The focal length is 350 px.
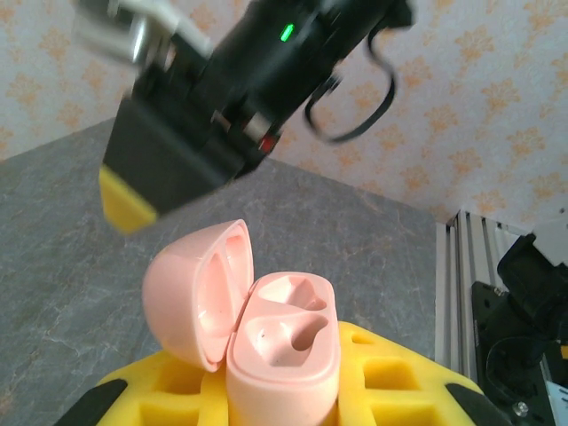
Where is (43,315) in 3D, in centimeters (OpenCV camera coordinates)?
(-24.7, 10.6, 36.1)

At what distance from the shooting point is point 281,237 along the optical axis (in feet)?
1.737

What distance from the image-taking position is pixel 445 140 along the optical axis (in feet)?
2.091

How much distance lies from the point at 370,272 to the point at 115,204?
0.400m

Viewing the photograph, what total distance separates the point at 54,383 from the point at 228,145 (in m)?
0.291

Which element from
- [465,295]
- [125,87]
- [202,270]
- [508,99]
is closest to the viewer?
[202,270]

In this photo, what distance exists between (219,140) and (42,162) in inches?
21.95

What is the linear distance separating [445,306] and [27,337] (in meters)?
0.500

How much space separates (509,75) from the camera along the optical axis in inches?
21.77

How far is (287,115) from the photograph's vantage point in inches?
7.61

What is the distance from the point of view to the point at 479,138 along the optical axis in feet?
2.013

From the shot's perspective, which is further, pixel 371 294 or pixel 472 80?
pixel 472 80

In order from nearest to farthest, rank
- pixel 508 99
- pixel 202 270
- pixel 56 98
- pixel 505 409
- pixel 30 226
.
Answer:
pixel 202 270
pixel 505 409
pixel 30 226
pixel 508 99
pixel 56 98

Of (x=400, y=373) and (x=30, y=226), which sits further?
(x=30, y=226)

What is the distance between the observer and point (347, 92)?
25.91 inches

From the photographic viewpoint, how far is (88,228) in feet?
1.553

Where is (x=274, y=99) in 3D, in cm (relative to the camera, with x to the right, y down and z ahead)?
(-0.3, -5.9, 18.2)

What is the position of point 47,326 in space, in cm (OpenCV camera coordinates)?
(-23.6, 11.4, 35.2)

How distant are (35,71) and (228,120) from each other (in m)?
0.589

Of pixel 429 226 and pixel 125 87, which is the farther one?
pixel 125 87

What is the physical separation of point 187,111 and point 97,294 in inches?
12.34

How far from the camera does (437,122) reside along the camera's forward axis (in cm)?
62.8

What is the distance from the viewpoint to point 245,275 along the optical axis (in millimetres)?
89
